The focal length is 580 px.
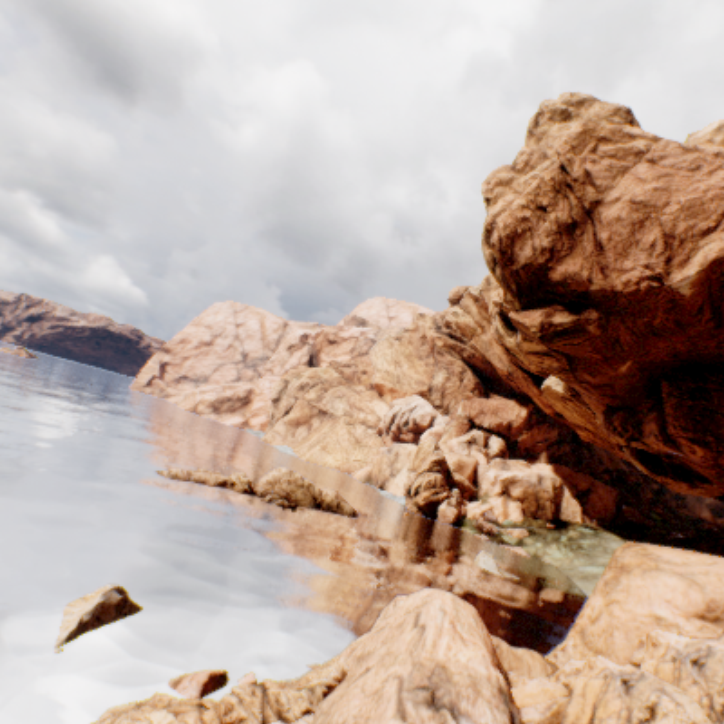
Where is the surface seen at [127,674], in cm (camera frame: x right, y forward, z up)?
(-659, 1675, -884)

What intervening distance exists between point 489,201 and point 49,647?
39714 mm

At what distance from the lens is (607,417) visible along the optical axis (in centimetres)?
4635

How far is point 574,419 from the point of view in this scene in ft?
204

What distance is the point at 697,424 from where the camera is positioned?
127 feet

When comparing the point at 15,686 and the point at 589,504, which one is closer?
the point at 15,686

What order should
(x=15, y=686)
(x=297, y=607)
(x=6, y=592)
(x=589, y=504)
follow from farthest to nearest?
(x=589, y=504) > (x=297, y=607) > (x=6, y=592) > (x=15, y=686)

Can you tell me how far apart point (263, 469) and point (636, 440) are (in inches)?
1518

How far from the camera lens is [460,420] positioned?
75.1 metres

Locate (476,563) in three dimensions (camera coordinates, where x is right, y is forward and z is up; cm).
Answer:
(920, 4573, -1600)

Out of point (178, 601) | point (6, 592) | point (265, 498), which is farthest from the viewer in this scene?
point (265, 498)

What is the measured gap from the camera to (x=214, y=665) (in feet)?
61.0

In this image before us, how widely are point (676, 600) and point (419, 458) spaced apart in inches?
2267

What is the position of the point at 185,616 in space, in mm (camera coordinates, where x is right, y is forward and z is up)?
(-6415, 21575, -9319)

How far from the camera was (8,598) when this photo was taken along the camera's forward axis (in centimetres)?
1919

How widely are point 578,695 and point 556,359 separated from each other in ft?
124

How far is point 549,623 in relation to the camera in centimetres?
3451

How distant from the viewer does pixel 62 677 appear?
15.7 m

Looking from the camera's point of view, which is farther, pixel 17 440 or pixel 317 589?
pixel 17 440

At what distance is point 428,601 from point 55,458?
3783 centimetres

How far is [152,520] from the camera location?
107ft

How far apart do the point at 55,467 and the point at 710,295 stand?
1646 inches

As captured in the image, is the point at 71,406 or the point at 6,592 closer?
the point at 6,592
